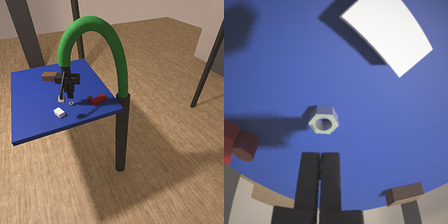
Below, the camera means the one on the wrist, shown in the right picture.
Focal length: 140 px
What depth would a depth sensor at the camera report for the nut @ column 321, row 124, in centimetres? -> 14.2 cm
What depth would a depth sensor at the camera report for the point at column 398, row 132, in centimetres? -> 16.4 cm
What depth would a depth sensor at the camera report for the block @ column 388, row 28, in centimetres? -> 6.8 cm
What depth would a depth sensor at the camera report for the box @ column 404, row 194, in centimetres? -> 29.2 cm
What depth would a depth sensor at the camera report for the cylinder @ column 245, row 145, in centimetres? -> 13.6 cm
